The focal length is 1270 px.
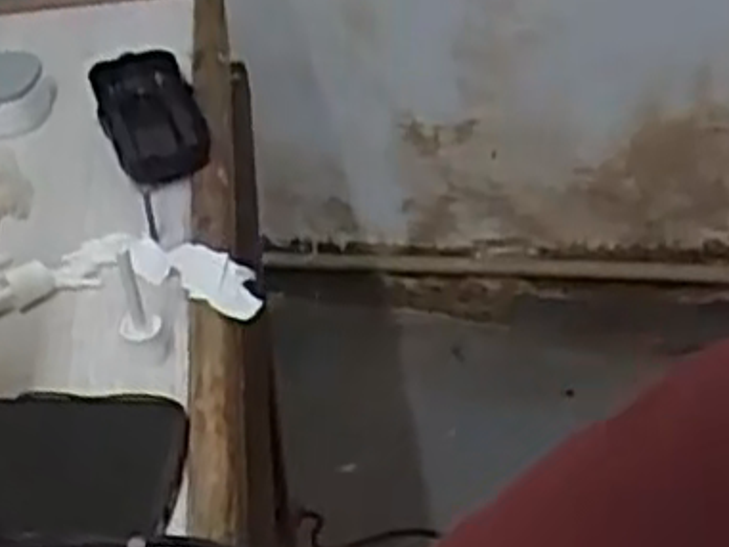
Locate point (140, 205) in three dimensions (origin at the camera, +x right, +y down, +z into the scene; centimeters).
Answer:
(-11.9, -3.6, 66.8)

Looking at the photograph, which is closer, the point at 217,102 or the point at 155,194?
the point at 155,194

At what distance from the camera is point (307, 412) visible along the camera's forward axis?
151.6 cm

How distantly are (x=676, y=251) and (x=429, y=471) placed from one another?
0.413 metres

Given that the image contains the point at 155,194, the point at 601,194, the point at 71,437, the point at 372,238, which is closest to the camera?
the point at 71,437

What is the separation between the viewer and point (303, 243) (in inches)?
70.83

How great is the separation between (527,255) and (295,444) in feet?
1.348

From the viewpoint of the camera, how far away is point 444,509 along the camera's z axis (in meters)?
1.572

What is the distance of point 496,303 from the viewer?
173.9cm

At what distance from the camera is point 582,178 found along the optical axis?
1.548 meters

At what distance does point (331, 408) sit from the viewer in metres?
1.533

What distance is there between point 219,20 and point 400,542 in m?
0.786

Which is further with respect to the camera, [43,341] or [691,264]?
[691,264]

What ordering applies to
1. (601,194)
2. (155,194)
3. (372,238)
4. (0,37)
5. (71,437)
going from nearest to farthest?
(71,437)
(155,194)
(0,37)
(601,194)
(372,238)

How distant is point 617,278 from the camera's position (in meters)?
1.676

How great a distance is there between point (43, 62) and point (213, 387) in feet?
1.080

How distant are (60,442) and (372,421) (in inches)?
40.71

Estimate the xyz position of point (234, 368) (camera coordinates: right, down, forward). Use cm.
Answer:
(-6.0, 4.4, 58.7)

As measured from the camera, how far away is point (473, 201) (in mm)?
1678

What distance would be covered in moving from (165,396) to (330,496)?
0.975 m

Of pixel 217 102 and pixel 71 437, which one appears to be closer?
pixel 71 437

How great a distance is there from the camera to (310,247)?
1.802 metres

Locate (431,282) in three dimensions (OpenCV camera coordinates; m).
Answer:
(0.092, 0.012, 1.784)
